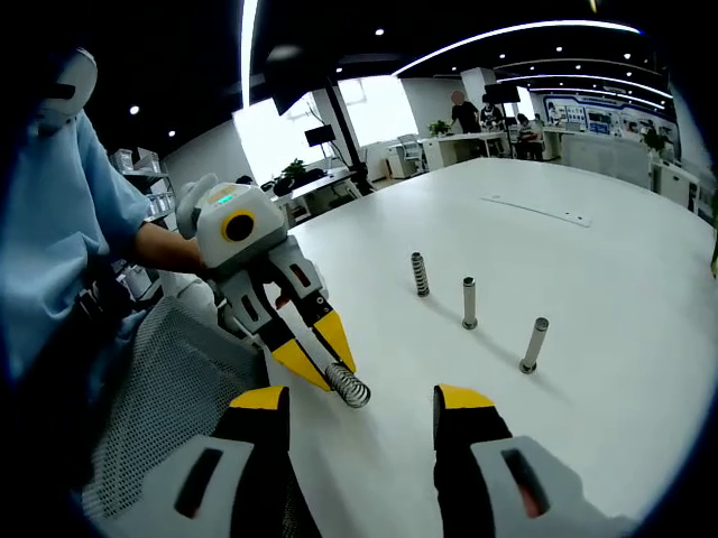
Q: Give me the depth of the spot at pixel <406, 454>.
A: 14.4 centimeters.
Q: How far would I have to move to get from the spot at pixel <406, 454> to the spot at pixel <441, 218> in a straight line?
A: 46.5 centimeters.
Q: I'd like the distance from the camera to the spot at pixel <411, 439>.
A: 15.4 centimeters.
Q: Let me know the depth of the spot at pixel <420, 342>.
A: 23.9 centimeters.
